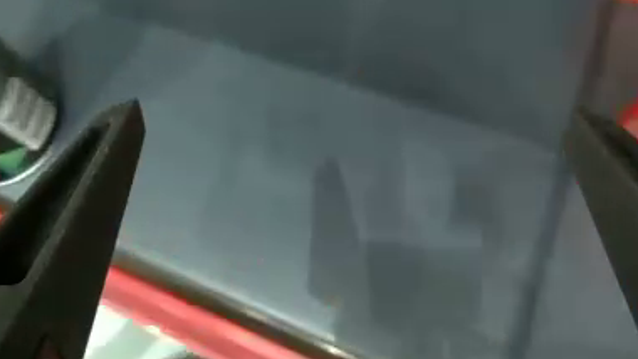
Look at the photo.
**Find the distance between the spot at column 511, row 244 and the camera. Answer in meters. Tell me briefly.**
About 0.237 m from the camera.

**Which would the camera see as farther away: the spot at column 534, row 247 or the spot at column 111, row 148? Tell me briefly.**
The spot at column 534, row 247, by depth.

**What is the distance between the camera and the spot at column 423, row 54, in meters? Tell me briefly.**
The spot at column 423, row 54 sits about 0.270 m away.

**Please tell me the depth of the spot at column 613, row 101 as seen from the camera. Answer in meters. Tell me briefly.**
I'd say 0.251 m.

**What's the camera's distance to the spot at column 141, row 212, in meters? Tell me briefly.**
Around 0.262 m.

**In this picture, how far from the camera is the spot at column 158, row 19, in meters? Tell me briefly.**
Estimated at 0.298 m.

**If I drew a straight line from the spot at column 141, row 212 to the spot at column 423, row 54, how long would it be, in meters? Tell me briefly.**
Just about 0.156 m.

